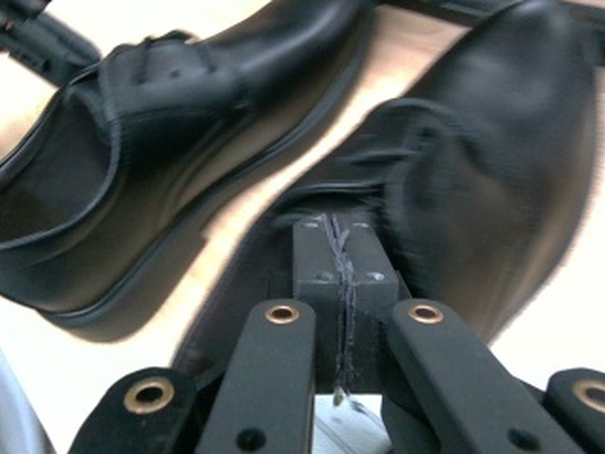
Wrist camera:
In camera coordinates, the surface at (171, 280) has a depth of 24 cm.
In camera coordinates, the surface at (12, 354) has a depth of 26 cm.
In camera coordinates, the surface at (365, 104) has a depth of 27 cm.
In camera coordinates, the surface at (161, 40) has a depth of 20 cm.
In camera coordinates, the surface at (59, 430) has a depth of 23 cm.
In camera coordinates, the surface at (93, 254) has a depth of 19 cm.
